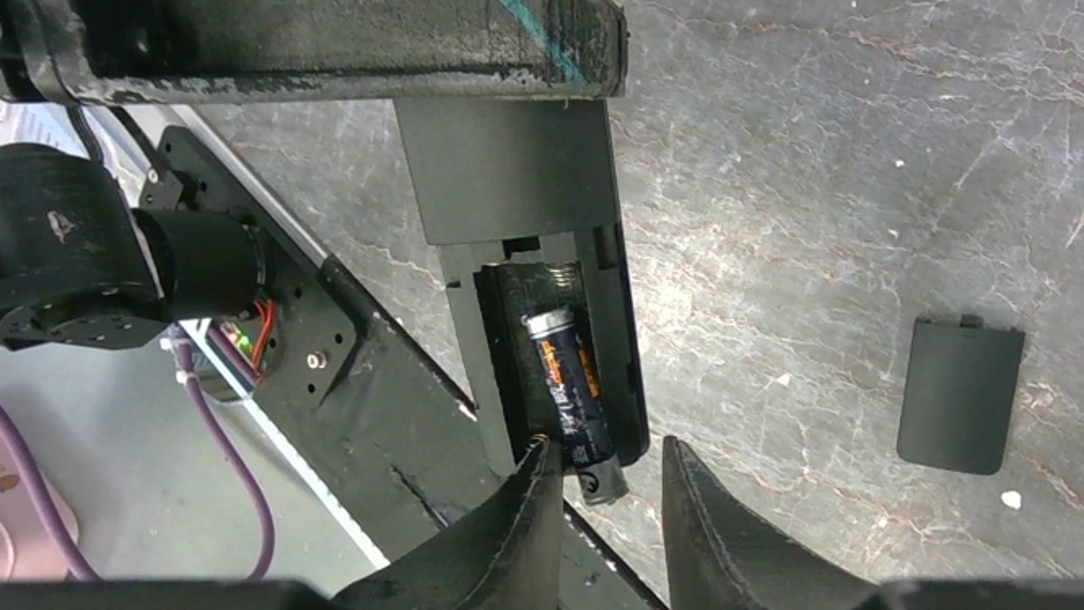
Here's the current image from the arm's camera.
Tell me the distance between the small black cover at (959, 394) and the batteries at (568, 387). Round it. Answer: about 7 in
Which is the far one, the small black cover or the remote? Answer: the small black cover
